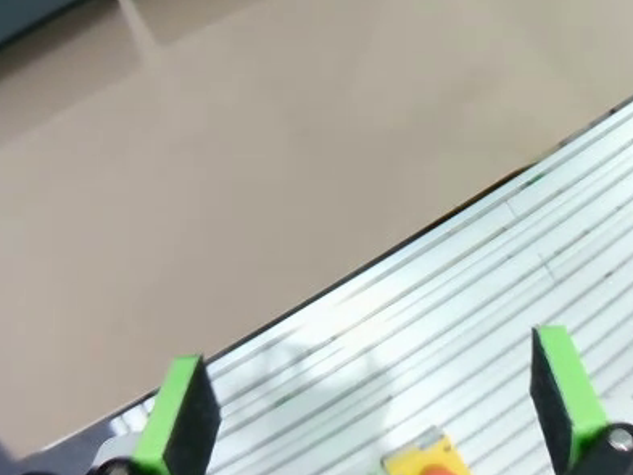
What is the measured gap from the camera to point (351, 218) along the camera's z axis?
0.524 m

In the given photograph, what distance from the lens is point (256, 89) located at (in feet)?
1.758

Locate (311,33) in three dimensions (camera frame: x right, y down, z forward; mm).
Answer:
(-7, -199, 546)

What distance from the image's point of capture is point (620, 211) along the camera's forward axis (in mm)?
673

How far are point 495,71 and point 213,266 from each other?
332 mm

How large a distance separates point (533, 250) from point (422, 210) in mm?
216

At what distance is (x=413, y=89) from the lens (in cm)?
54.1

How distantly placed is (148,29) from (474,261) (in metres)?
0.439

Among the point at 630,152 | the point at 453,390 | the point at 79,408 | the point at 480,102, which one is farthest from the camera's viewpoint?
the point at 630,152

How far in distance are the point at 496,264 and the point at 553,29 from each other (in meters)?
0.277

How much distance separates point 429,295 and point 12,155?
0.472 m

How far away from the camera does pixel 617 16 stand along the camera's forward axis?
0.564 meters

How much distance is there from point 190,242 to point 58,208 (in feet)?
0.440

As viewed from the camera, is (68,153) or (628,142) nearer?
(68,153)

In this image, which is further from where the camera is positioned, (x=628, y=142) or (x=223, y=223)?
(x=628, y=142)

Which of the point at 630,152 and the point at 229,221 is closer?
the point at 229,221

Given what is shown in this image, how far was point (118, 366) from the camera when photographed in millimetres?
498

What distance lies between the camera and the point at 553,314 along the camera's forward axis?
2.150 ft

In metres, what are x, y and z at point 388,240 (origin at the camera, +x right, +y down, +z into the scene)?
(0.065, 0.003, 0.522)

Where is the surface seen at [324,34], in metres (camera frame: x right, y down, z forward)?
(0.006, -0.197, 0.546)

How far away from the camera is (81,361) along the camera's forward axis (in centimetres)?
49.7

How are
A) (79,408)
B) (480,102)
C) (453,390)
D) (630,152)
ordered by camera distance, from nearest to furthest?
(79,408)
(480,102)
(453,390)
(630,152)

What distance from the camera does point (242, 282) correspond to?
0.513 m
